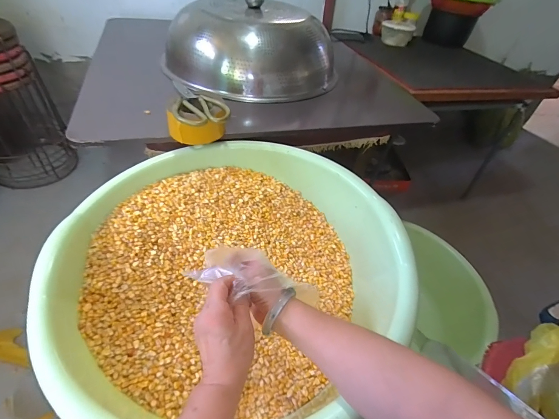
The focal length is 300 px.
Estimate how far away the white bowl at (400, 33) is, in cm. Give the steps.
Edge pixels: (381, 30), (415, 30)
Actual size ≈ 16.3 cm
Size in pixels = 415 − 381 = 34 px
Depth = focal length × actual size ÷ size in pixels = 300 × 16.3 ÷ 34 = 143.8 cm
